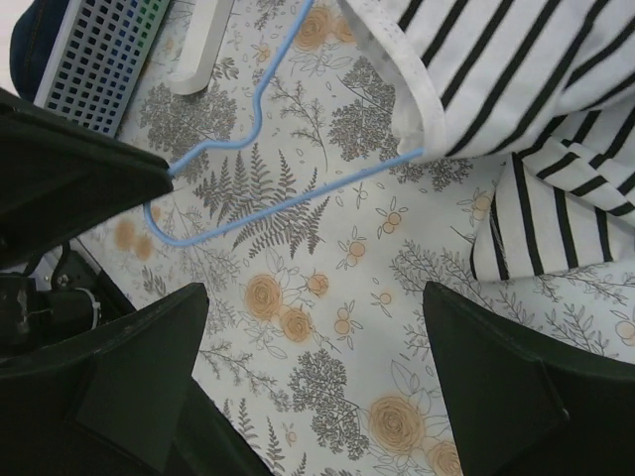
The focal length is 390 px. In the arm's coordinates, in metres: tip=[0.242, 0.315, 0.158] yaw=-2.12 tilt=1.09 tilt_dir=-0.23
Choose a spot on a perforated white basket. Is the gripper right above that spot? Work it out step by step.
Perforated white basket: pixel (104, 40)
Spot straight below the gripper: (423, 293)
Offset right in the image: about -0.289 m
Offset up in the image: about 0.249 m
Image right, in the arm's axes = (cos(yaw), sin(yaw)) = (cos(-2.12), sin(-2.12)) = (-0.522, -0.853)
Image up, in the arm's axes = (-sin(yaw), cos(yaw)) = (0.853, -0.522)
Move = offset right * image right + offset up * image up = -0.289 * (-0.522, -0.853) + 0.249 * (0.853, -0.522) = (0.363, 0.117) m
Goal = tip + move = (0.242, 0.315) + (0.363, 0.117) = (0.605, 0.432) m
Length of the move = sqrt(0.363^2 + 0.117^2) = 0.381 m
Lined up (within 0.02 m)? 0.381 >= 0.02, so no
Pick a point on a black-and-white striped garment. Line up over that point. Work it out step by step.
Black-and-white striped garment: pixel (528, 79)
Spot straight below the gripper: (423, 293)
Offset right in the image: about 0.075 m
Offset up in the image: about 0.096 m
Image right, in the arm's axes = (cos(yaw), sin(yaw)) = (cos(-2.12), sin(-2.12)) = (-0.522, -0.853)
Image up, in the arm's axes = (-sin(yaw), cos(yaw)) = (0.853, -0.522)
Move = offset right * image right + offset up * image up = 0.075 * (-0.522, -0.853) + 0.096 * (0.853, -0.522) = (0.043, -0.114) m
Goal = tip + move = (0.242, 0.315) + (0.043, -0.114) = (0.285, 0.201) m
Length of the move = sqrt(0.043^2 + (-0.114)^2) = 0.122 m
Lined up already (within 0.02 m)? 0.122 >= 0.02, so no
